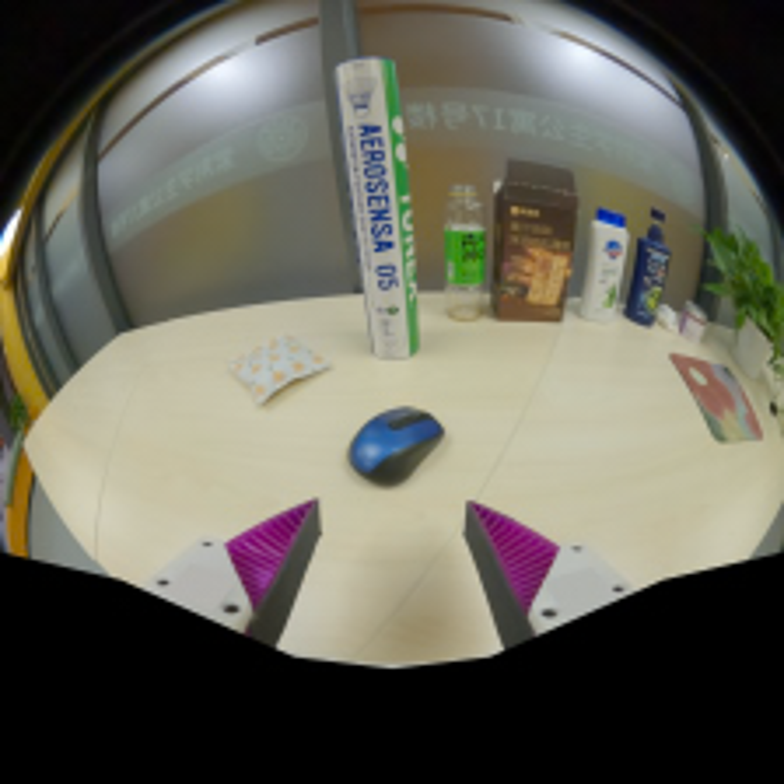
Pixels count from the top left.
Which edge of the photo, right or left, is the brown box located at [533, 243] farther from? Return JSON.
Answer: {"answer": "left"}
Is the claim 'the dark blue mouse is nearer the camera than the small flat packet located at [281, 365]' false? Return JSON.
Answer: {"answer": "no"}
